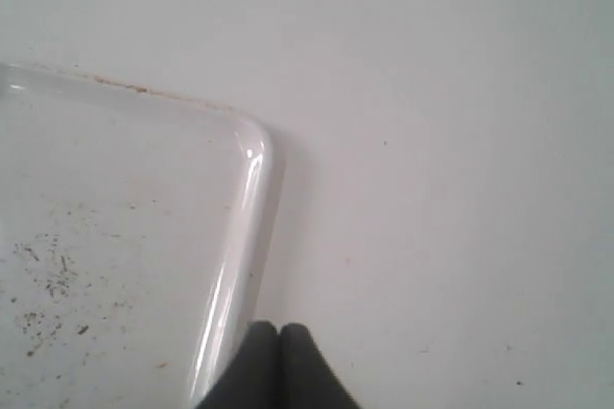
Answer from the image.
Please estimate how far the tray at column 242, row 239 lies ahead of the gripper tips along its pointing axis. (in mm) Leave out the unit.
171

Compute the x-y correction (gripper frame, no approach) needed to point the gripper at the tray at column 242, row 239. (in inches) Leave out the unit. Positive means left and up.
+0.7, -1.4

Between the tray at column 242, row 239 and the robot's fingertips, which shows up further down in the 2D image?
the robot's fingertips

